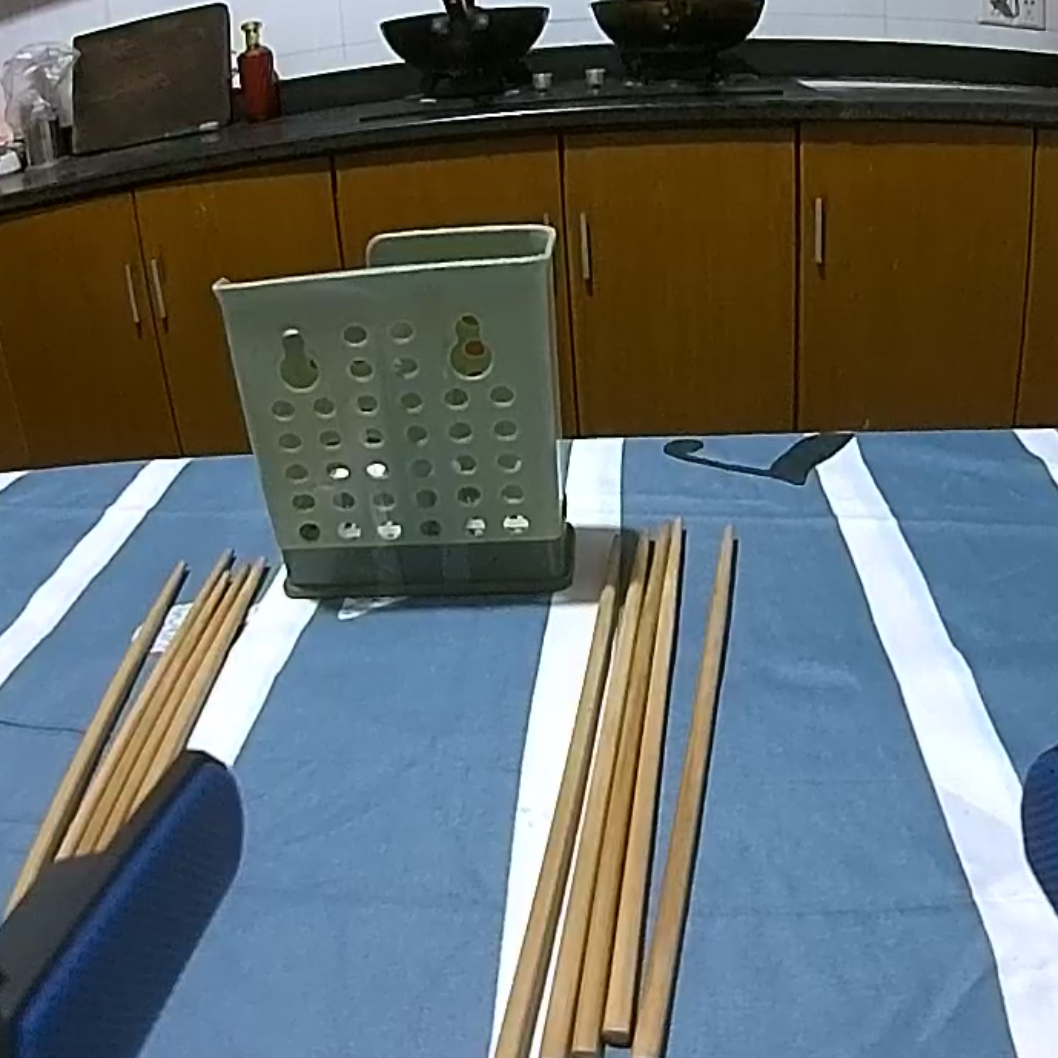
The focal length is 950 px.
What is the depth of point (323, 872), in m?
0.258
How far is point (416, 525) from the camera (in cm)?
38.8
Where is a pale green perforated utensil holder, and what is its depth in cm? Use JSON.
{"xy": [409, 412], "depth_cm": 36.3}
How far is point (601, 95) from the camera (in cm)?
147.9
